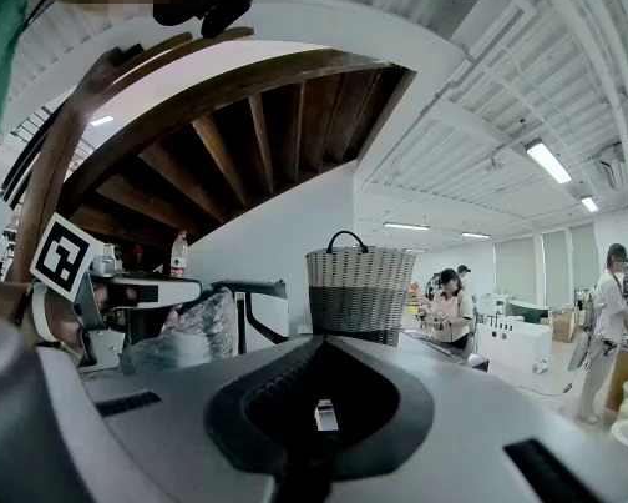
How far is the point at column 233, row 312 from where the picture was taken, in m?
Approximately 0.790 m.
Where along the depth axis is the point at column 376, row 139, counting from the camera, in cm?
Approximately 154.9 cm.
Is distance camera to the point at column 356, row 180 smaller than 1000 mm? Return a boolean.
False
